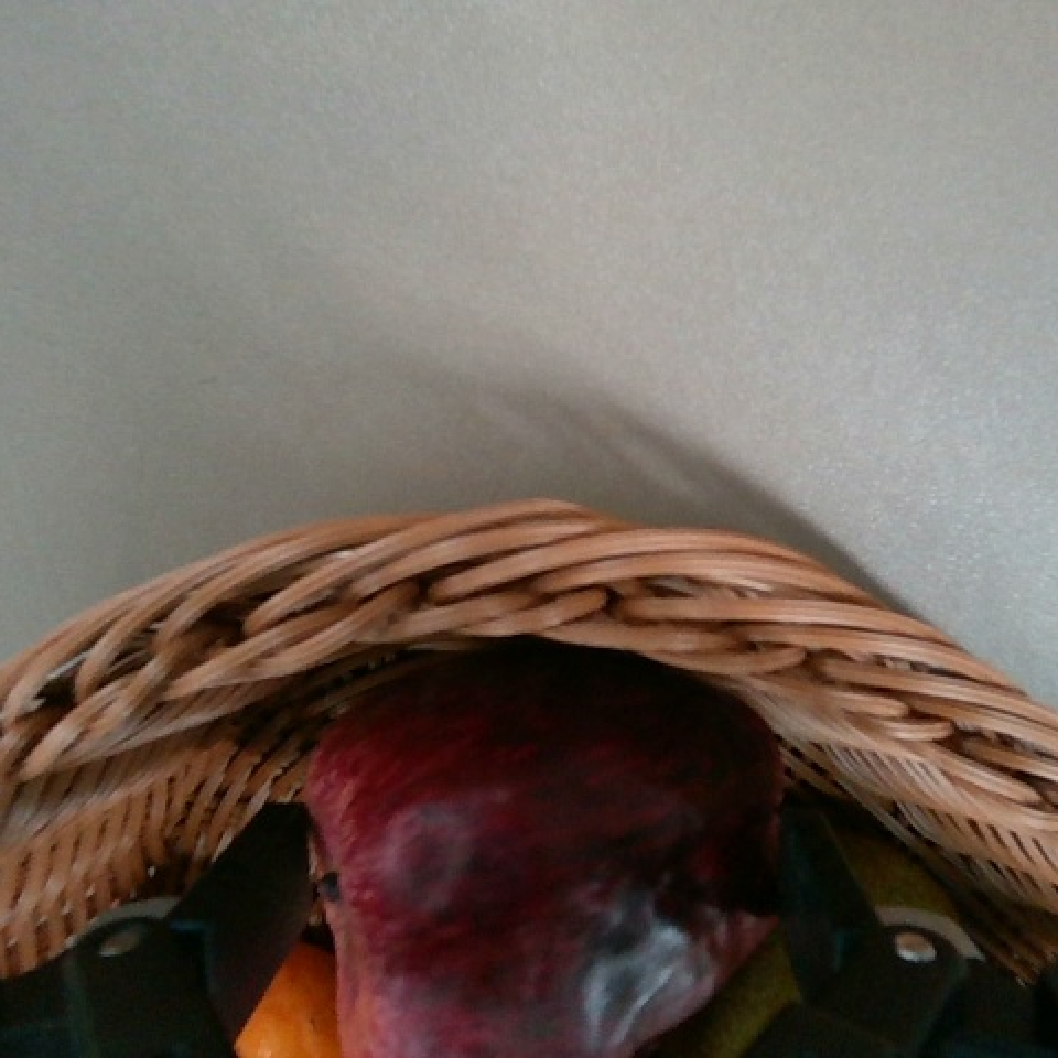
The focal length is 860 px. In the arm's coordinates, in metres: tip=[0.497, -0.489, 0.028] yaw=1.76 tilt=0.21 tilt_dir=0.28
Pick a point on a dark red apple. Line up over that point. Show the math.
Dark red apple: pixel (545, 849)
Where the gripper would land: (547, 763)
Offset right in the picture ≈ 0.003 m
Offset up in the picture ≈ 0.029 m (measured parallel to the ground, though from here the point appears below the landing spot)
Picture right, in the arm's axes = (cos(yaw), sin(yaw)) = (cos(1.76), sin(1.76)) = (-0.188, 0.982)
Picture up, in the arm's axes = (-sin(yaw), cos(yaw)) = (-0.982, -0.188)
Move = offset right * picture right + offset up * picture up = 0.003 * (-0.188, 0.982) + 0.029 * (-0.982, -0.188) = (-0.029, -0.003) m
Target = tip + move = (0.497, -0.489) + (-0.029, -0.003) = (0.468, -0.492) m
Length of the move = sqrt((-0.029)^2 + (-0.003)^2) = 0.029 m
Already lined up (within 0.02 m)? 0.029 >= 0.02, so no
